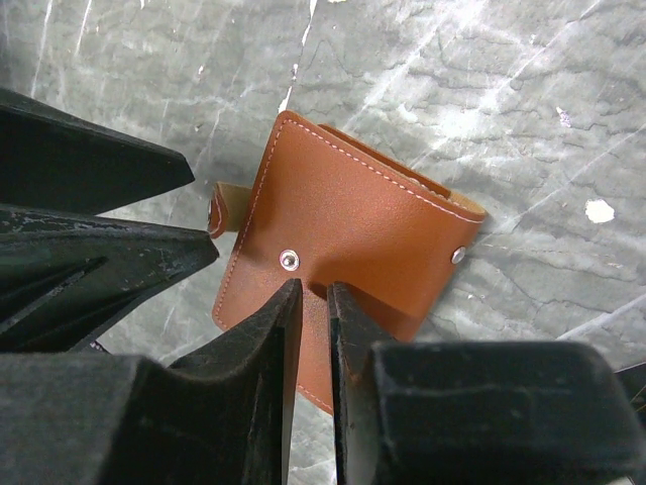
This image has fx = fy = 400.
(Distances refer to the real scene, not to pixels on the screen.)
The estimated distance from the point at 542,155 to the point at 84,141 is 15 centimetres.
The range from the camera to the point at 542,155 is 12 centimetres.
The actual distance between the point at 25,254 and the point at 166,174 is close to 7 centimetres.
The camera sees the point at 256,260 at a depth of 16 centimetres.
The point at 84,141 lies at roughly 14 centimetres from the camera.
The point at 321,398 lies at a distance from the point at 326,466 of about 6 centimetres.
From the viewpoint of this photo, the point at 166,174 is 16 centimetres away.
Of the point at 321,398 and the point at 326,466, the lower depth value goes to the point at 321,398.
